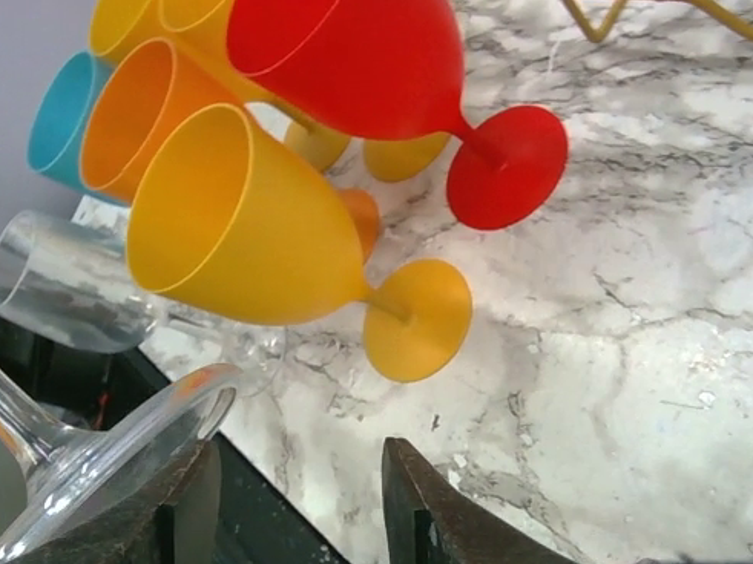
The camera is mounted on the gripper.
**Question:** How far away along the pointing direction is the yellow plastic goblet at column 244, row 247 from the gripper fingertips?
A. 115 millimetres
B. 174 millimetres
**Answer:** A

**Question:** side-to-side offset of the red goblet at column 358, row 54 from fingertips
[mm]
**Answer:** right: 17 millimetres

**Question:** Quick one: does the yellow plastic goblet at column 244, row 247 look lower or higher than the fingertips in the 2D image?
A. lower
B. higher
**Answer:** B

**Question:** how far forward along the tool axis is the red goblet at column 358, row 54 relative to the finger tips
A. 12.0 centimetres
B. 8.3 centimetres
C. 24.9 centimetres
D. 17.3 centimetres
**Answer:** D

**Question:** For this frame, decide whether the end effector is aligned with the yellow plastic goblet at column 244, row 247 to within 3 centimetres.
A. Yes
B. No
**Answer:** B

